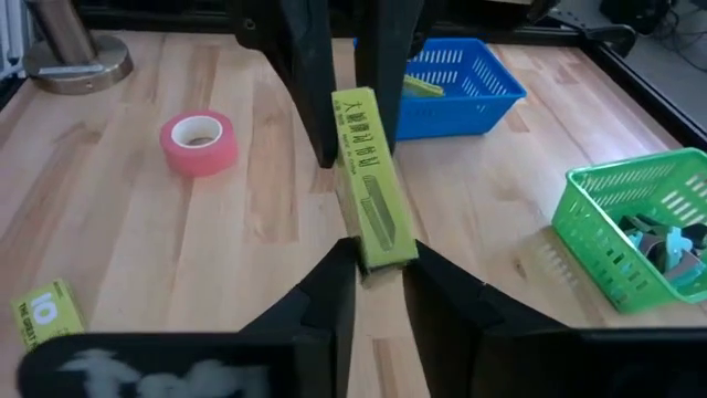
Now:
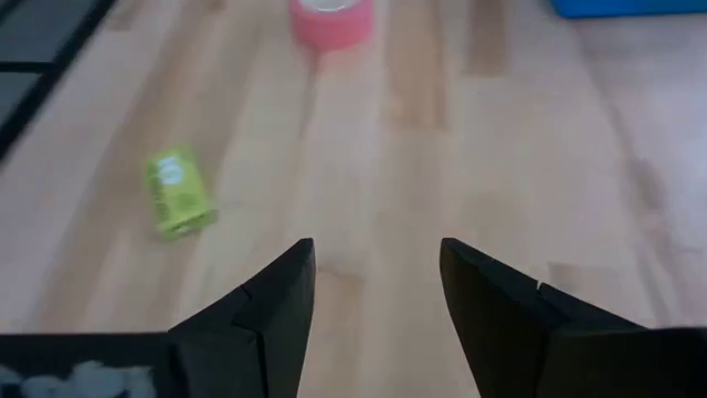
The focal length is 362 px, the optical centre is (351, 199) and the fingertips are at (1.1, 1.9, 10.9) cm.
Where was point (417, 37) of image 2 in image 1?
[274, 161]
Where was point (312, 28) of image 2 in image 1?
[183, 160]
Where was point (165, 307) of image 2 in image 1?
out of view
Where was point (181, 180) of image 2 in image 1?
[56, 317]
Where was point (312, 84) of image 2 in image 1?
[185, 207]
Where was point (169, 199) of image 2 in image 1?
[43, 338]
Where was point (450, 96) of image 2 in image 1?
[300, 210]
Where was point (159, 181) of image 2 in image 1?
[33, 322]
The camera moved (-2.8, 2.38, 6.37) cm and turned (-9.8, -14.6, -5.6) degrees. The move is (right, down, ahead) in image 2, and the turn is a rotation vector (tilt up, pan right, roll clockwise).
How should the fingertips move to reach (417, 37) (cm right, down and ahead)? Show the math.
Match in image 1: (274, 161)
Lens distortion: small
Corrected for the turn = (274, 161) rotated by (9.8, 14.6, 5.6) degrees = (374, 95)
Parallax in y = 95 - 37 = 58 px
Pixels from centre = 95 - 199 = -104 px
Depth = (focal length · move down - pixels from centre · move ahead) / parallax = (362 · 2.38 - (-104) · 6.37) / 58 = (861.56 - (-662.48)) / 58 = 1524.04 / 58 = 26.3 cm
Right of the camera = (x - centre x) · depth / focal length = (417 - 351) · 26.3 / 362 = 4.8 cm
Down from the camera = (y - centre y) · depth / focal length = (37 - 199) · 26.3 / 362 = -11.8 cm
From the fingertips = (right, down, depth) - fingertips = (4.8, -11.8, 26.3) - (1.1, 1.9, 10.9) = (3.7, -13.7, 15.4) cm
If I closed now, would that point be between the fingertips? no
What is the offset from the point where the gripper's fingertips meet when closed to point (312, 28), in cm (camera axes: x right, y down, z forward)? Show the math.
Match in image 1: (183, 160)
Lens distortion: small
Corrected for the turn = (183, 160) rotated by (9.8, 14.6, 5.6) degrees = (289, 90)
Parallax in y = 90 - 28 = 62 px
Pixels from centre = 90 - 199 = -109 px
Depth = (focal length · move down - pixels from centre · move ahead) / parallax = (362 · 2.38 - (-109) · 6.37) / 62 = (861.56 - (-694.33)) / 62 = 1555.89 / 62 = 25.1 cm
Right of the camera = (x - centre x) · depth / focal length = (312 - 351) · 25.1 / 362 = -2.7 cm
Down from the camera = (y - centre y) · depth / focal length = (28 - 199) · 25.1 / 362 = -11.9 cm
From the fingertips = (right, down, depth) - fingertips = (-2.7, -11.9, 25.1) - (1.1, 1.9, 10.9) = (-3.8, -13.8, 14.2) cm
If I closed now, would that point be between the fingertips? no
